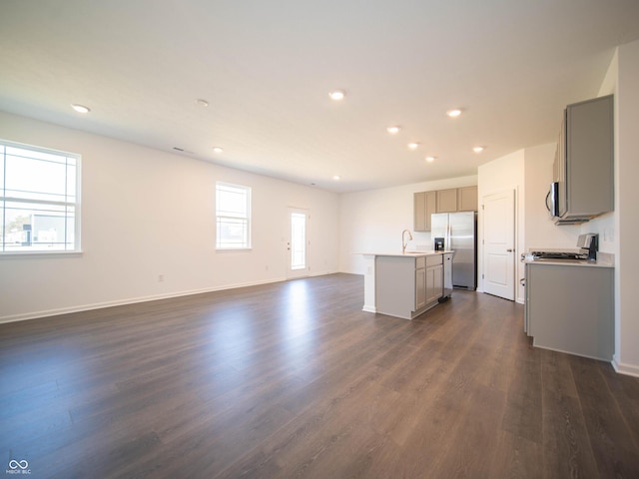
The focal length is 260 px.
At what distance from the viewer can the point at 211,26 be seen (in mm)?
2088

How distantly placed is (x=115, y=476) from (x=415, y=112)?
4.25m

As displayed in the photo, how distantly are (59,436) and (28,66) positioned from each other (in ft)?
11.1

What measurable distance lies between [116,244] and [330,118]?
4188 millimetres

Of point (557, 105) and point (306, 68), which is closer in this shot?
point (306, 68)

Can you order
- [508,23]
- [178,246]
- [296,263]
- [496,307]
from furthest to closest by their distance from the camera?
1. [296,263]
2. [178,246]
3. [496,307]
4. [508,23]

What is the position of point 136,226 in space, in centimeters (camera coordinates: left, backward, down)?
(333, -474, -25)

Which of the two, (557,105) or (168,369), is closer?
(168,369)

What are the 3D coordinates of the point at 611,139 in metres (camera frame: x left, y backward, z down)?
(-2.69, -2.40, -0.92)

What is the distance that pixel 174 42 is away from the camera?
88.8 inches

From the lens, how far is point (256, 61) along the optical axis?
2.50 m

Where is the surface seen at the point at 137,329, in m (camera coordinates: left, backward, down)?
(2.34, -3.34, 1.16)

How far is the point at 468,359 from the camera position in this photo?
255 centimetres

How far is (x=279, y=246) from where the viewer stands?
24.1 feet

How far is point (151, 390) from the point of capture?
203 centimetres

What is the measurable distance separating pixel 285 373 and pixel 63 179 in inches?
184

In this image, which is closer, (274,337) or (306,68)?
(306,68)

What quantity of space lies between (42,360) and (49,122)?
3.49 m

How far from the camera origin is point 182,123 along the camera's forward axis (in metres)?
3.83

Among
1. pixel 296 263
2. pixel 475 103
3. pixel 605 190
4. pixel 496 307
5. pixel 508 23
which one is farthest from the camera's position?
pixel 296 263

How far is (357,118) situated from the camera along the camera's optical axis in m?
3.62

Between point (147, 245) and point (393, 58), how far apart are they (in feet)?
16.3

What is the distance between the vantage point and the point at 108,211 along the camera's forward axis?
174 inches
